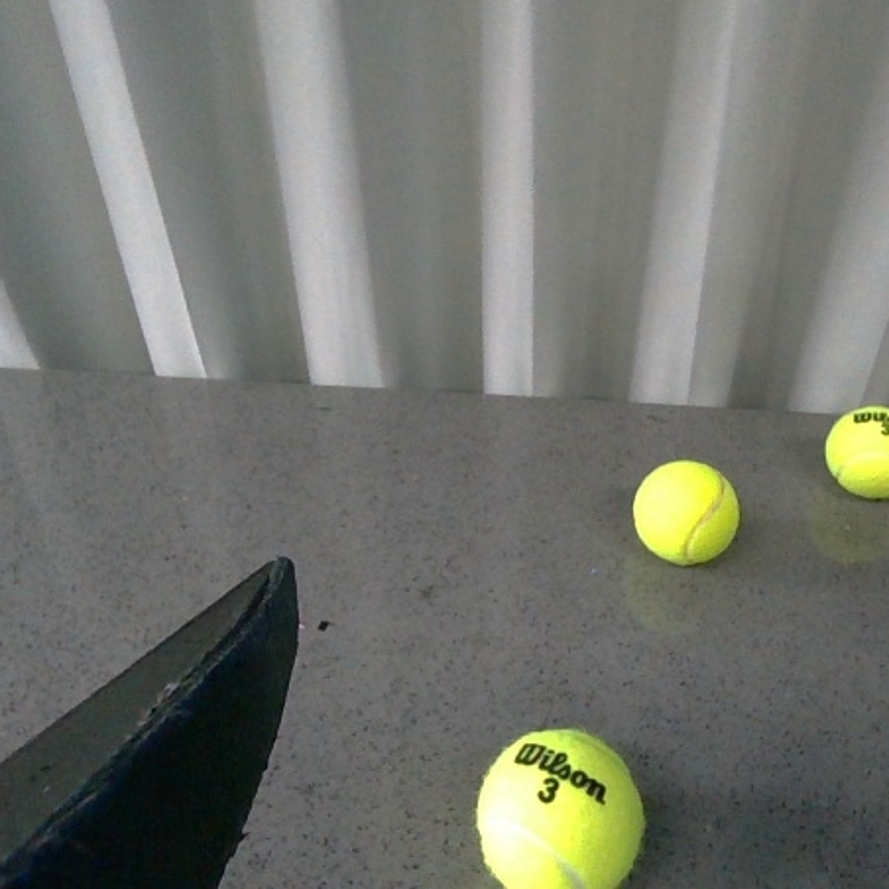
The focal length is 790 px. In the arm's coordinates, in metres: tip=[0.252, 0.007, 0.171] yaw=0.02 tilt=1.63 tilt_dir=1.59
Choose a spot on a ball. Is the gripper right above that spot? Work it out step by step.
Ball: pixel (561, 819)
Where the gripper would land: below the image
Error right in the image ≈ 0.005 m
Error up in the image ≈ 0.118 m
Image right, in the arm's axes = (cos(yaw), sin(yaw)) = (cos(0.02), sin(0.02)) = (1.000, 0.020)
Image up, in the arm's axes = (-sin(yaw), cos(yaw)) = (-0.020, 1.000)
Move = error right * image right + error up * image up = 0.005 * (1.000, 0.020) + 0.118 * (-0.020, 1.000) = (0.003, 0.118) m
Target = tip + move = (0.252, 0.007) + (0.003, 0.118) = (0.255, 0.125) m
Distance to move = sqrt(0.003^2 + 0.118^2) = 0.118 m
Lined up (within 0.02 m)? 0.118 >= 0.02, so no
